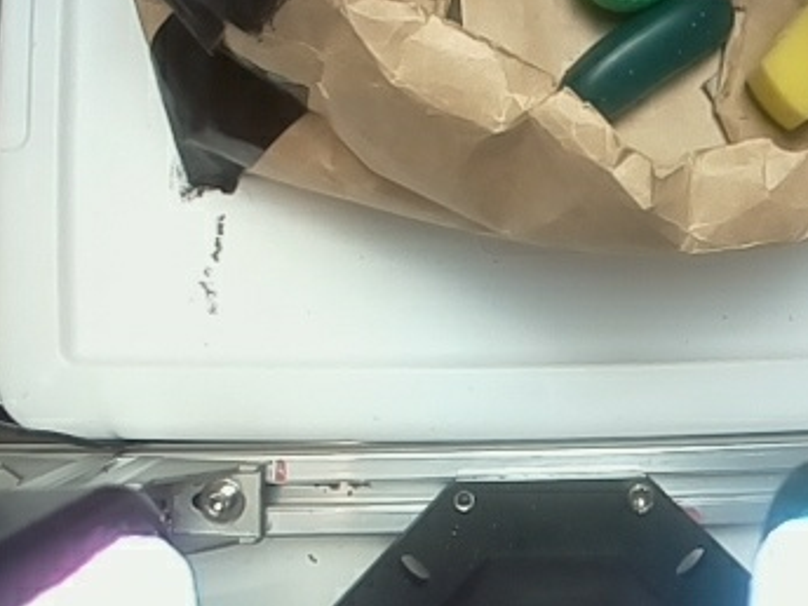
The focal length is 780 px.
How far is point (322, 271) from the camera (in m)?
0.264
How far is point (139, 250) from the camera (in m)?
0.266
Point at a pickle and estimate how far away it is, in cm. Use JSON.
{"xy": [649, 48], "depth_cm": 26.0}
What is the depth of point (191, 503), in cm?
25.7
